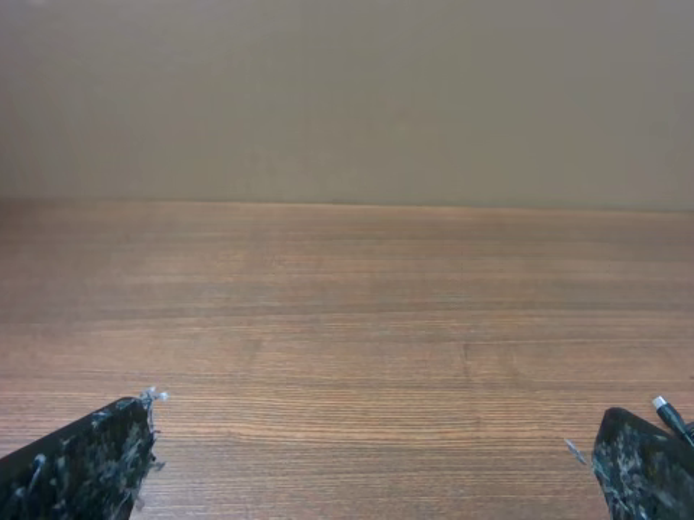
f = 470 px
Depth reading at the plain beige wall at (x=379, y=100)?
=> 56 centimeters
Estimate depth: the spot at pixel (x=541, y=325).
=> 40 centimeters
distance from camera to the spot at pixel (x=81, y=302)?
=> 44 centimeters
